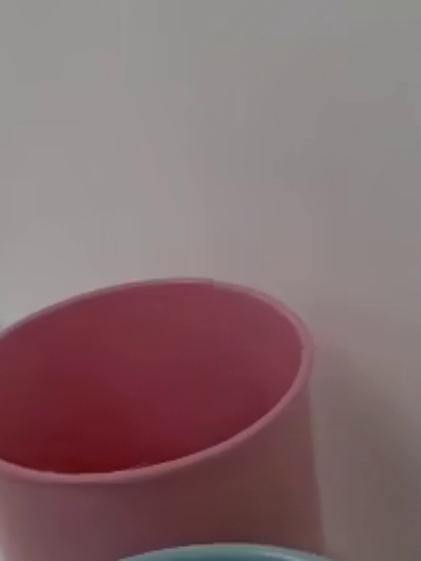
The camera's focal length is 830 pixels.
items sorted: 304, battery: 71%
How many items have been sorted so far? 304 items have been sorted so far.
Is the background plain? Yes, it's plain.
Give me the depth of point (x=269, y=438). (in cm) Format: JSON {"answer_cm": 33.0}
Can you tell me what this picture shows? It shows an open, rounded pink container against a plain pale grey background, with the curved rim of something light teal at the bottom edge.
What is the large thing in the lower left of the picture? A pink bin or cup
